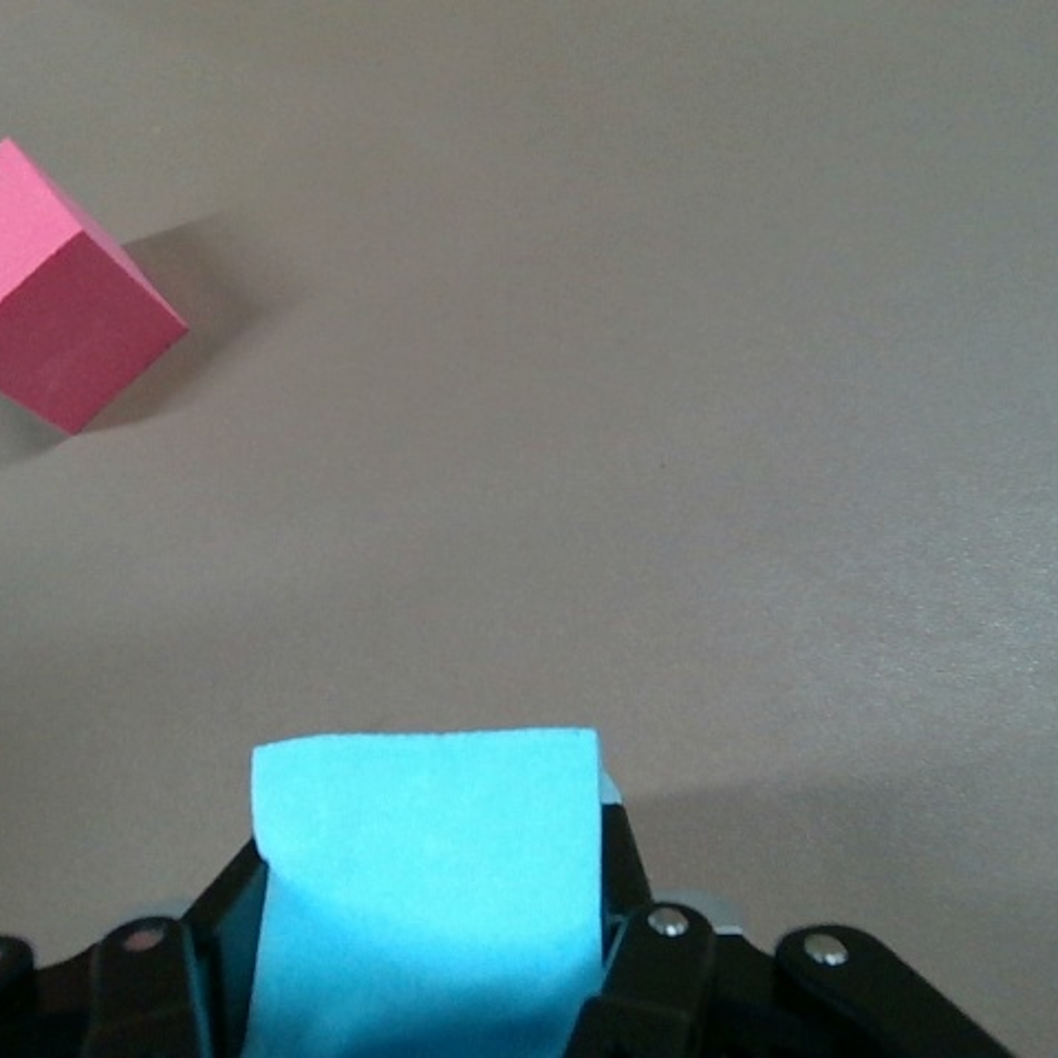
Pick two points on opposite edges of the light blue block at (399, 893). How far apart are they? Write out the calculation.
Physical size ≈ 5.1 cm
Opposite edges: (267, 893), (598, 893)
Size in pixels = 598 − 267 = 331 px
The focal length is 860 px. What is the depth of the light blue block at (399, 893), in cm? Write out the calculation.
Distance from the camera = focal length × physical size ÷ size in pixels = 860 × 5.1 ÷ 331 = 13.3 cm
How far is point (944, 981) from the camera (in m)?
0.194
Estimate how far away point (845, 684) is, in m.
0.220
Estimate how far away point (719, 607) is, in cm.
23.4
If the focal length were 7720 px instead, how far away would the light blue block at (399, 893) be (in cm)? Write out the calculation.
Distance from the camera = focal length × physical size ÷ size in pixels = 7720 × 5.1 ÷ 331 = 118.9 cm
